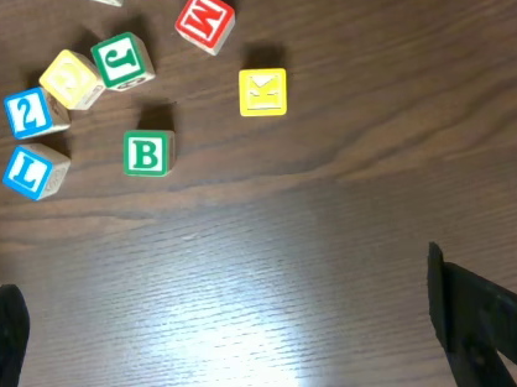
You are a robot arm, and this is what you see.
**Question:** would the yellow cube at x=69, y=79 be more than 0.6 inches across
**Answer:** yep

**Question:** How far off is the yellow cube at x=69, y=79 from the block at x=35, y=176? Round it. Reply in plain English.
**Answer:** About 3 inches.

